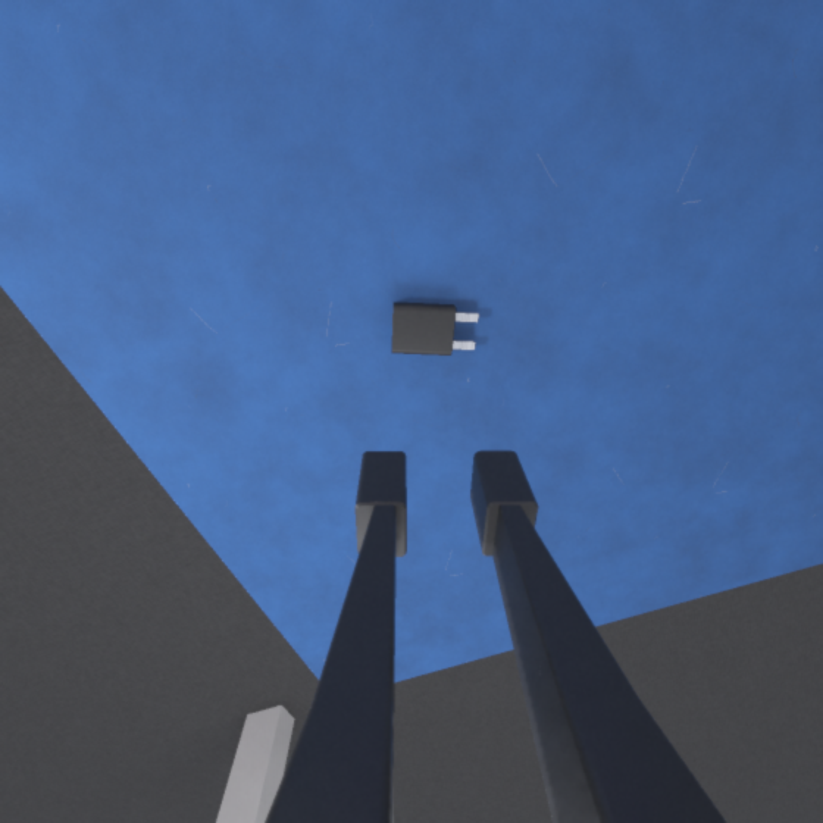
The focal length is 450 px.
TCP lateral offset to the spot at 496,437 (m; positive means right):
0.072
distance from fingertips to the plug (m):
0.230
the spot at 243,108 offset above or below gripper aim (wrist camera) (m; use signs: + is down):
-0.109
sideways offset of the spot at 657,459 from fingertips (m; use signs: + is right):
0.223
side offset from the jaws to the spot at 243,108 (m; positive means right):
-0.109
